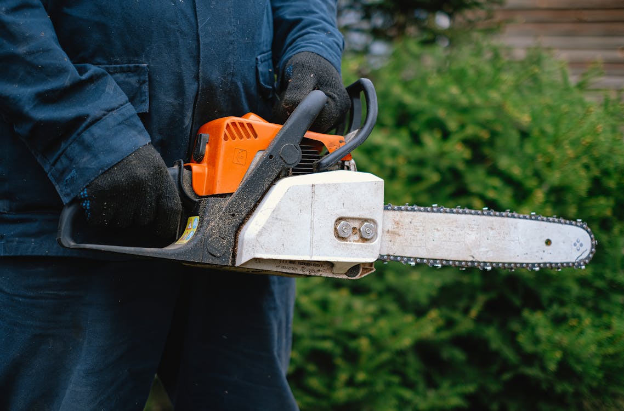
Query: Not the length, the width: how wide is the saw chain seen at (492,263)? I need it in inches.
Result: 3.3 inches
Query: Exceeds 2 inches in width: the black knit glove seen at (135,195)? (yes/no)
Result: Yes
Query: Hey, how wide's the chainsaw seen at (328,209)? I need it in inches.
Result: 9.7 inches
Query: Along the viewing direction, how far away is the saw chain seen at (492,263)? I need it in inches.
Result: 41.3 inches
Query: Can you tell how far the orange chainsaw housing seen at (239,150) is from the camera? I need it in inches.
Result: 37.3 inches
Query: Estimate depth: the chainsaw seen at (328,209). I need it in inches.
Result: 36.1 inches
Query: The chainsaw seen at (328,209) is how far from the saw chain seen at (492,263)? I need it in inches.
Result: 11.2 inches
